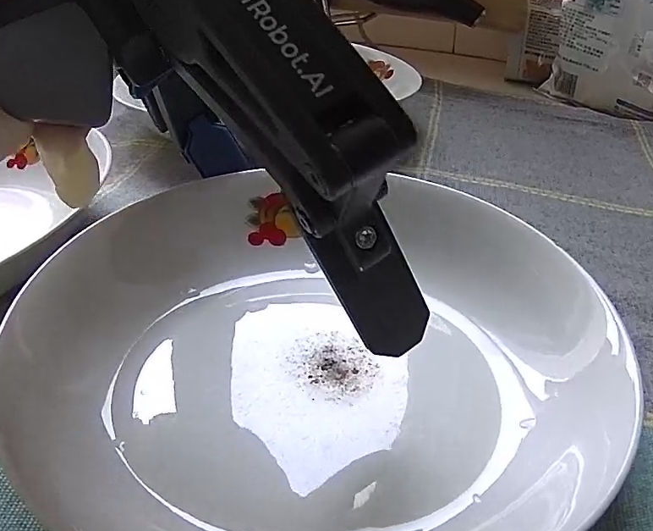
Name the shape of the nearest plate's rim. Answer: Round
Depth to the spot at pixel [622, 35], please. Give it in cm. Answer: About 41.5cm.
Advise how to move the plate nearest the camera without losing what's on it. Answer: Keep it level and move slowly.
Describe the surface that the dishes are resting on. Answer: The dishes are on a table covered with a grey cloth that has pale yellowish lines.
